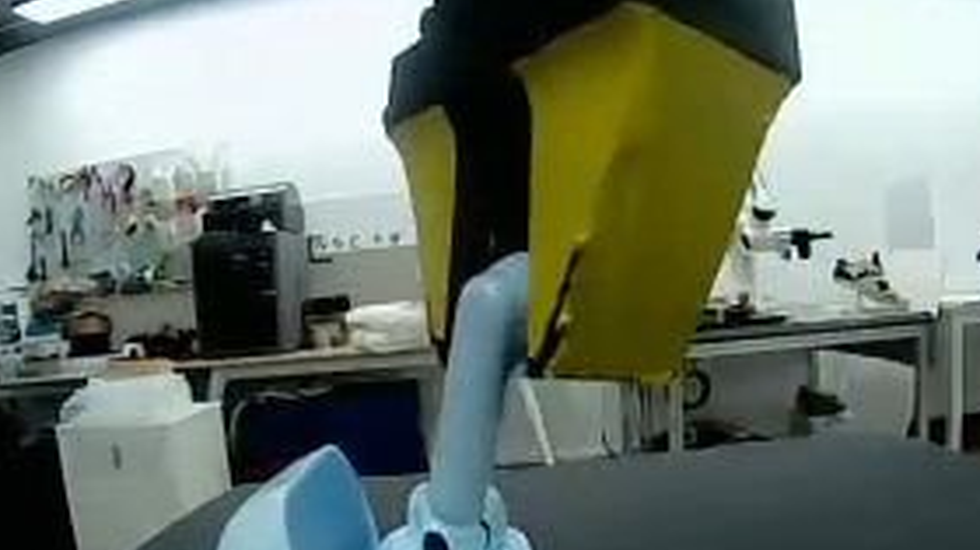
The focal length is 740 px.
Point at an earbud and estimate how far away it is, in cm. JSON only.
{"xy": [477, 380], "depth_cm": 8.4}
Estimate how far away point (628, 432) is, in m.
2.990
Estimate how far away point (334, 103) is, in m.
3.147
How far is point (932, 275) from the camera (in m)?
2.417
